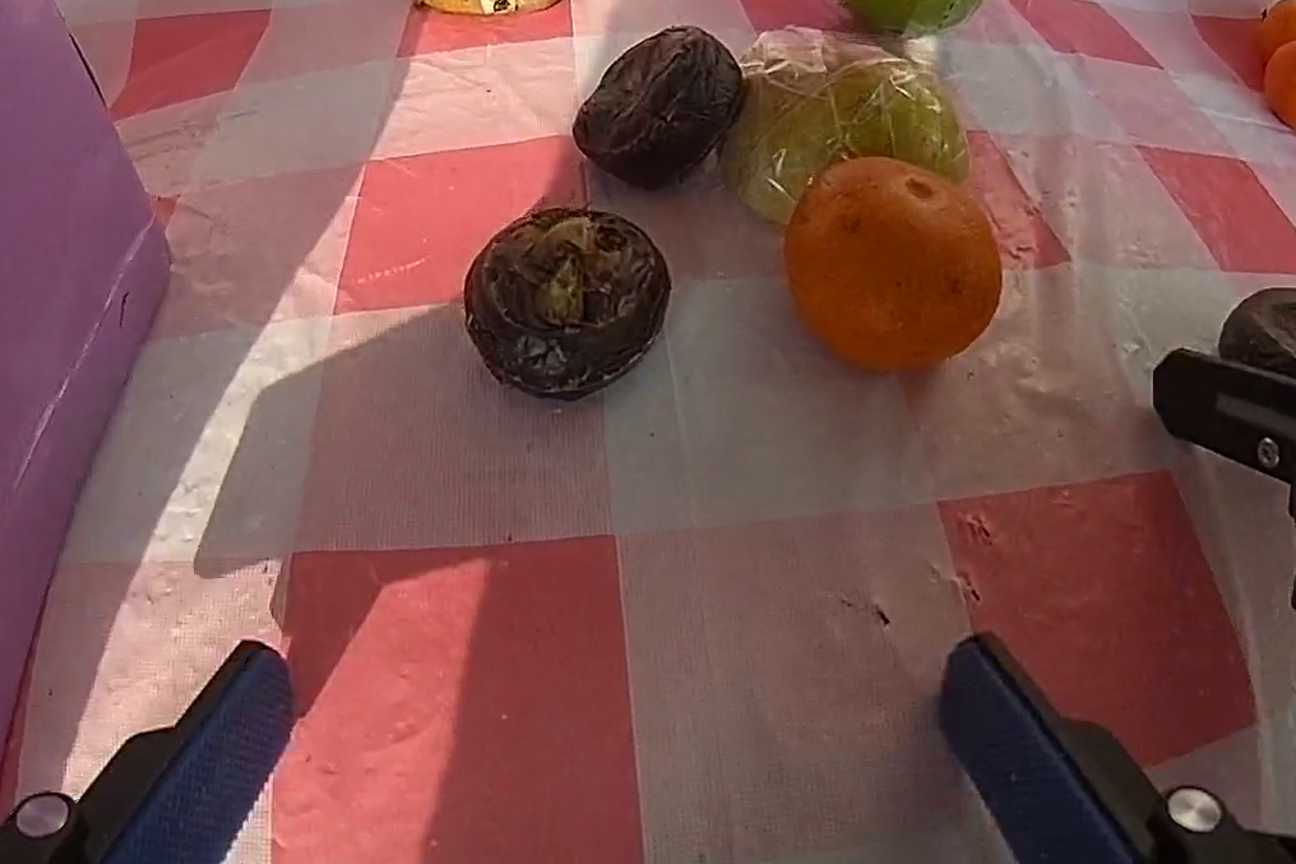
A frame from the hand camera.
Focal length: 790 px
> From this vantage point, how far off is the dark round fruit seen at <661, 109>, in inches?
6.2
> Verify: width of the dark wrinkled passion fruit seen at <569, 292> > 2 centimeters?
yes
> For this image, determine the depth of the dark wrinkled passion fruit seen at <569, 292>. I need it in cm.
13.1
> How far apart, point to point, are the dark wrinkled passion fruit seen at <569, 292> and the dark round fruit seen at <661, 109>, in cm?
5.5
